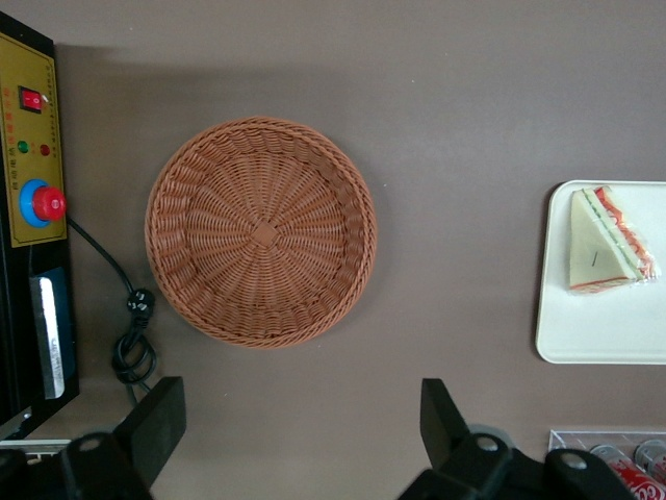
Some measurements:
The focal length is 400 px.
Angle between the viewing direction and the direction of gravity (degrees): 8°
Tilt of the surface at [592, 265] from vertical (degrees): 8°
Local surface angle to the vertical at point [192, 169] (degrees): 33°
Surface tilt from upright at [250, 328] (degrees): 36°
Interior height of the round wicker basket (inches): 1.7 inches
